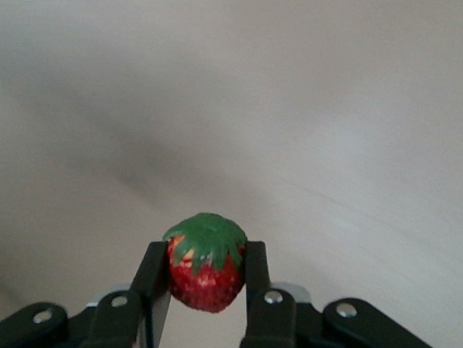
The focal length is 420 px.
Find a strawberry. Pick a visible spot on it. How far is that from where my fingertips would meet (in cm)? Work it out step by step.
Where the fingertips would meet: pixel (207, 265), depth ~ 16.4 cm
Strawberry: pixel (206, 246), depth ~ 14.0 cm
Ahead = object depth - fingertip depth = 14.0 - 16.4 = -2.4 cm
Right of the fingertips ~ 0.1 cm
Down from the fingertips ~ -1.5 cm
Straight-line distance = sqrt(ahead**2 + right**2 + down**2) = sqrt((-2.4)**2 + 0.1**2 + (-1.5)**2) = 2.8 cm
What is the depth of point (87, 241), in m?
0.25
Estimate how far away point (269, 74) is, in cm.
25.5
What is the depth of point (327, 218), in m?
0.25
